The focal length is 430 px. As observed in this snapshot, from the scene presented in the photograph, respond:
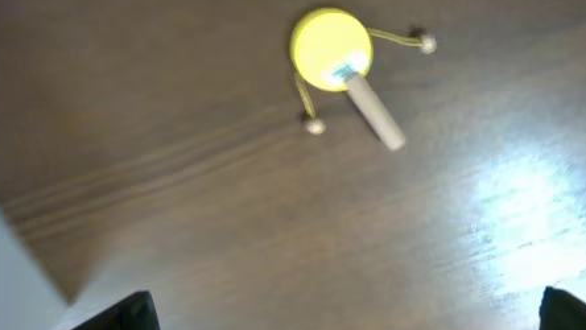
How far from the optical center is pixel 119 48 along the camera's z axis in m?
0.290

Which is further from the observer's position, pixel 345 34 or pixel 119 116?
pixel 119 116

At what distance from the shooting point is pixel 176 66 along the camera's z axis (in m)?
0.293

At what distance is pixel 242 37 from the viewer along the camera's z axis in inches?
11.22

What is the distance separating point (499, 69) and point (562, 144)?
7.9 cm

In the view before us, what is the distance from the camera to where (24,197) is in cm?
32.7

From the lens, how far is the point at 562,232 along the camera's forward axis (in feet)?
1.060

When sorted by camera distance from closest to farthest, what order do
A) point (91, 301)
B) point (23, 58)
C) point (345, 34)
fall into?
point (345, 34) → point (23, 58) → point (91, 301)

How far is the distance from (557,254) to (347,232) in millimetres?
175

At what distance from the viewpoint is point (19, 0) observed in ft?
0.931

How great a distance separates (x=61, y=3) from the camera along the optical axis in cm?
28.3

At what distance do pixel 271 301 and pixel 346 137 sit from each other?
14.8cm

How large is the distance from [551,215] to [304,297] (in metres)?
0.207

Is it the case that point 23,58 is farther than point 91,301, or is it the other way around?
point 91,301

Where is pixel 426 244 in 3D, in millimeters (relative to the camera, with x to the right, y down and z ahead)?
(106, 63, 330)

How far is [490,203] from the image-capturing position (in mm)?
317

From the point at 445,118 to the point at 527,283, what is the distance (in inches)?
6.44

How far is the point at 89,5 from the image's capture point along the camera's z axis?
28.3 cm

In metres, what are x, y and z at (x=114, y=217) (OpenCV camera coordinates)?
(-0.130, 0.038, 0.330)

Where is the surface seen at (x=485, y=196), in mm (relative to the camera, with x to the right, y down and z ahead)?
(147, 24, 315)

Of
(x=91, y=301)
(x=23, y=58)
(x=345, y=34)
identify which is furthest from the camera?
(x=91, y=301)

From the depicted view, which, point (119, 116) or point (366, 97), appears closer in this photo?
point (366, 97)
